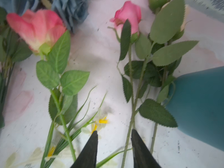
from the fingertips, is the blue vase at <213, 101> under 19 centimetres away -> Yes
